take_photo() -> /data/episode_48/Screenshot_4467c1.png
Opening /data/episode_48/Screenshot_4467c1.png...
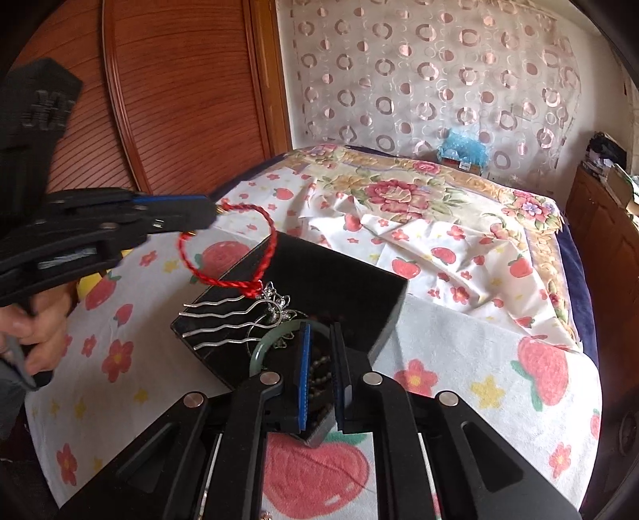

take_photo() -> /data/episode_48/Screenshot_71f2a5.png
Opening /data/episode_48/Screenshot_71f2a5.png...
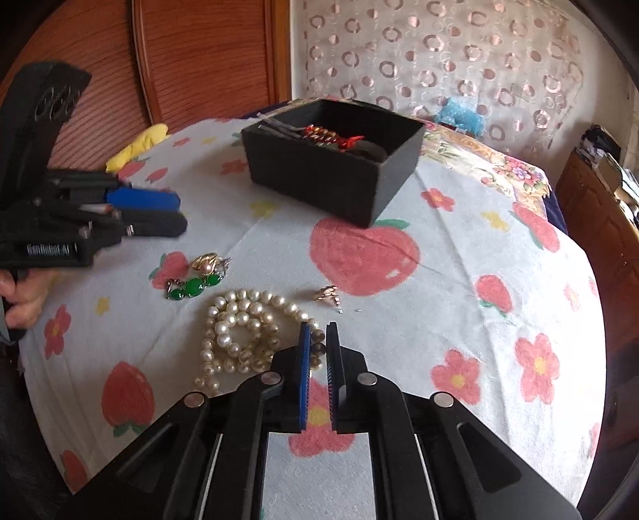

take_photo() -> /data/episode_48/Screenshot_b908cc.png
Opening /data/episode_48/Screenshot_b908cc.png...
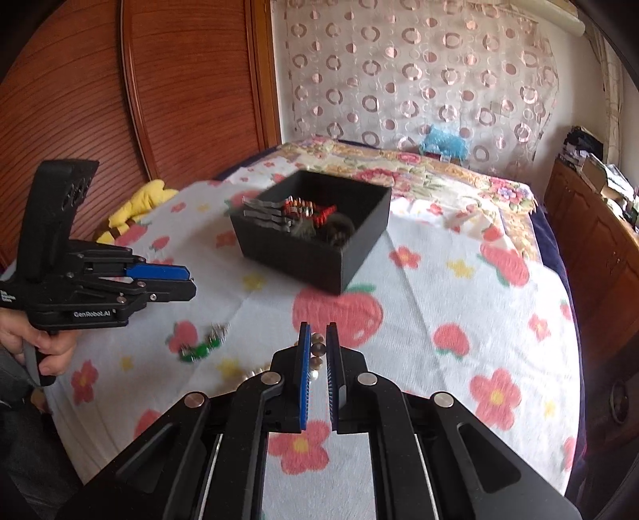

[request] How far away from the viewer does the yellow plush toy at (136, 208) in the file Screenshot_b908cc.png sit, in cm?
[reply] It's roughly 53.6 cm from the lens.
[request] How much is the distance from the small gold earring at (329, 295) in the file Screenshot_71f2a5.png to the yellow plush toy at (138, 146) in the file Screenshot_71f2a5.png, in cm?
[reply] About 66.0 cm apart.
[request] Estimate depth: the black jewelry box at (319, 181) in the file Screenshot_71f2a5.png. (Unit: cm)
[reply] Its depth is about 17.4 cm.
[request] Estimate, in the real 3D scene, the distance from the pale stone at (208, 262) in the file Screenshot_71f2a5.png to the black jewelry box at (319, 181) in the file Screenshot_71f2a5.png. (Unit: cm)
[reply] About 9.9 cm apart.
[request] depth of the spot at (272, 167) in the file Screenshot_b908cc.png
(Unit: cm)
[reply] It's roughly 103.9 cm from the lens.
